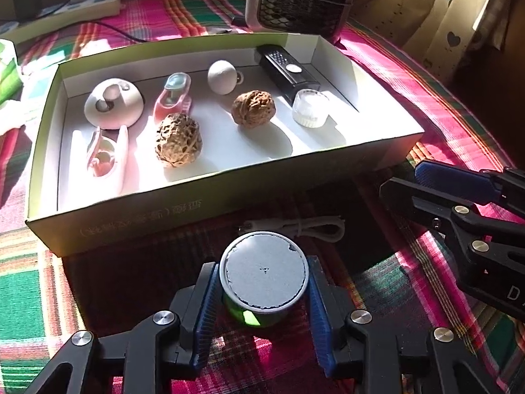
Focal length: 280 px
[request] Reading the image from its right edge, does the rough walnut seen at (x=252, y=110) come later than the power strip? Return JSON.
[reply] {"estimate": "no"}
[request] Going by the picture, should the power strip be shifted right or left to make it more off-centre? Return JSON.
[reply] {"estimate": "left"}
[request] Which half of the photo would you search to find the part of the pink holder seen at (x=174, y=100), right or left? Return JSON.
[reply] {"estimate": "left"}
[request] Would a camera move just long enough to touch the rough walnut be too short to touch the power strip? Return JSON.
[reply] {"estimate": "yes"}
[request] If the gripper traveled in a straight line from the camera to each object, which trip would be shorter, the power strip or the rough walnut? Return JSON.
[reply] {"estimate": "the rough walnut"}
